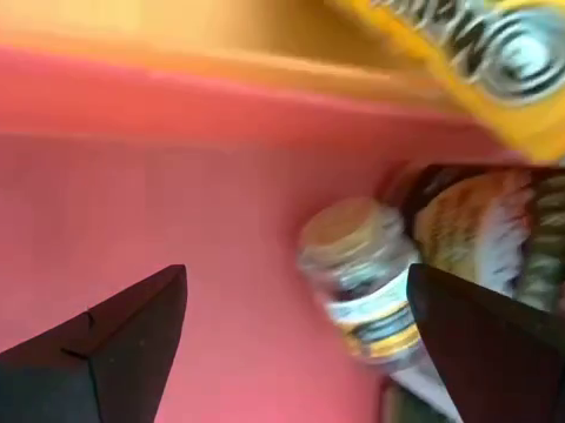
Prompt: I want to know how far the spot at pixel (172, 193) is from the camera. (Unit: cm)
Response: 12.9 centimetres.

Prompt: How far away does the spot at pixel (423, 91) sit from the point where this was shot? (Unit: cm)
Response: 8.4 centimetres.

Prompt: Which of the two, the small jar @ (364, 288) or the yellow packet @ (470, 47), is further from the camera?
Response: The small jar.

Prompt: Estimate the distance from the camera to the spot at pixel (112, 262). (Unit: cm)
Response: 12.3 centimetres.

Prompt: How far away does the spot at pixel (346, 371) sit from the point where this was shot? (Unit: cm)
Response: 17.8 centimetres.

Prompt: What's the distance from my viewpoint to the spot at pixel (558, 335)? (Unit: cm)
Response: 6.7 centimetres.

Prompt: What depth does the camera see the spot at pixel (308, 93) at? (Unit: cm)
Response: 7.8 centimetres.

